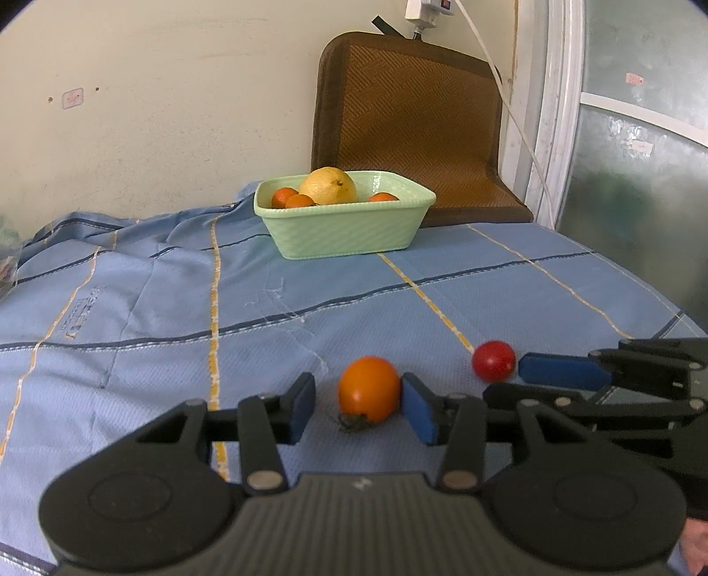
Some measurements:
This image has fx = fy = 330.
The orange fruit @ (x=370, y=384): how wide? Use cm. Leave out the unit. -> 2.8
How far away from the viewer does the orange fruit @ (x=370, y=384) sit? Use cm. Leave out the unit. -> 13.9
